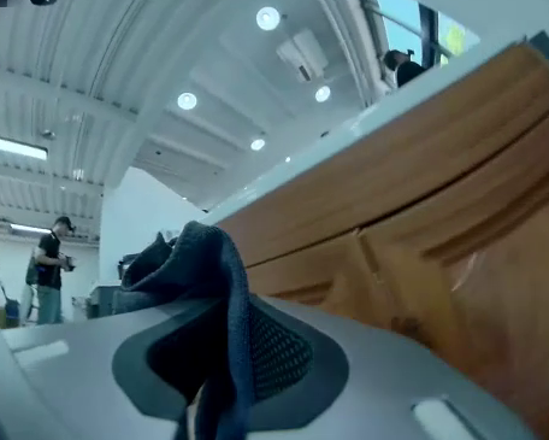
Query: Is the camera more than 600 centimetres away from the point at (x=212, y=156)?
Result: Yep
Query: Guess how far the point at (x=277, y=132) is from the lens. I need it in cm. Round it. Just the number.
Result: 733
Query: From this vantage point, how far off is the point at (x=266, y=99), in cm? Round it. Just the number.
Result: 567
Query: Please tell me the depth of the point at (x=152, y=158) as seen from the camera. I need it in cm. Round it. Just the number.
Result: 603
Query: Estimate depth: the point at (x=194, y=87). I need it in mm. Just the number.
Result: 4280
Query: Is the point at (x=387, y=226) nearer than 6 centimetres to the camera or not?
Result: Nope
